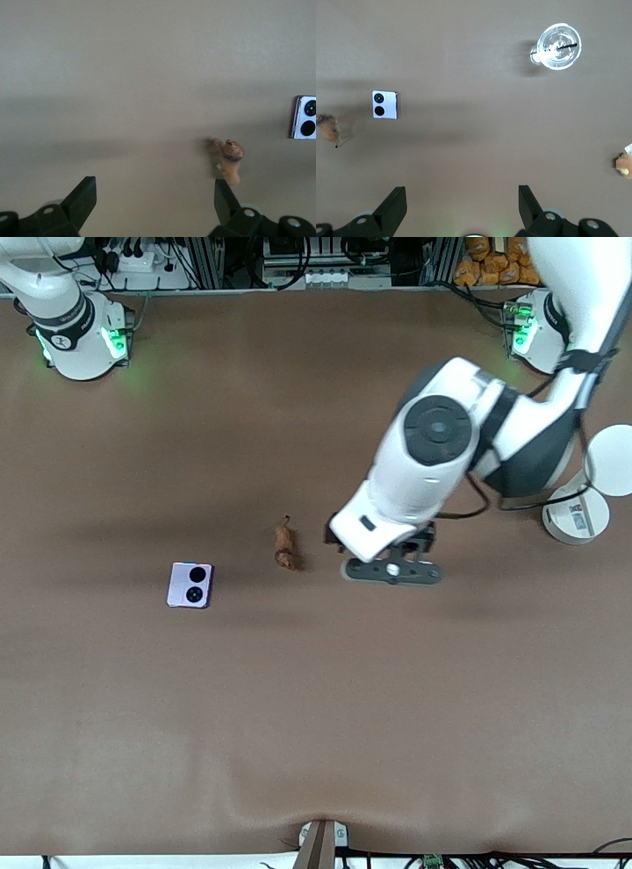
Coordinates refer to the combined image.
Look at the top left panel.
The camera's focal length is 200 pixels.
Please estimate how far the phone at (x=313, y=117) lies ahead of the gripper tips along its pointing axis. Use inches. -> Approx. 9.1 inches
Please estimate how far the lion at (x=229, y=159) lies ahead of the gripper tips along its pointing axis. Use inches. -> Approx. 7.4 inches
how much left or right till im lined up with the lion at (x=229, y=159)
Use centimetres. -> Right 11.8 centimetres
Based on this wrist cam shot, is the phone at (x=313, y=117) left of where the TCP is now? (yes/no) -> No
